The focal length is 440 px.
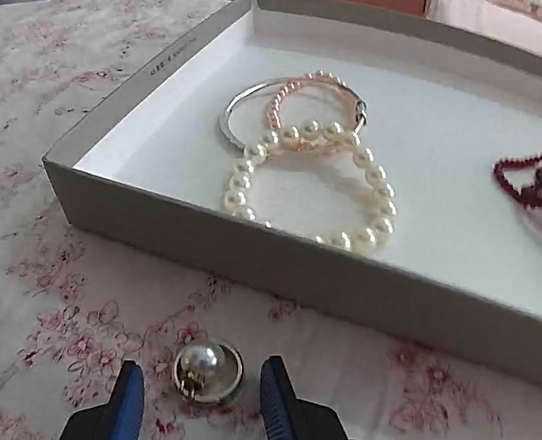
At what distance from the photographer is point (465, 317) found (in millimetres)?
116

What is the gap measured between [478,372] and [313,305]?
0.06 meters

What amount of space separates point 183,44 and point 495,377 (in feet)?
0.67

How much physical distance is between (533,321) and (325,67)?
0.666 feet

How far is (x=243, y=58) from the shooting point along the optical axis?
0.27 m

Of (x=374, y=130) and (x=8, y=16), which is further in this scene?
(x=8, y=16)

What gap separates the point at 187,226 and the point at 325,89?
0.463 feet

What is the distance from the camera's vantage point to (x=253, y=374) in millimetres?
129

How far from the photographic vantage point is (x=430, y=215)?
0.18 m

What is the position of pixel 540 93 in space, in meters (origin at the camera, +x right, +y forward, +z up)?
(0.180, 0.243, 0.085)

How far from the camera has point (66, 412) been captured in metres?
0.12

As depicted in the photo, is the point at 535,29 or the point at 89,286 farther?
the point at 535,29

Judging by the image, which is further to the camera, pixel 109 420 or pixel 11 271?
pixel 11 271

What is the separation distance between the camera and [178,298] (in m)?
0.15

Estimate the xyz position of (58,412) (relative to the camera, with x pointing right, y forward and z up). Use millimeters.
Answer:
(-65, 116, -60)

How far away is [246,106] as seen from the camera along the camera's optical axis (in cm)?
23.0

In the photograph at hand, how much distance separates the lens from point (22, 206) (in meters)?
0.18
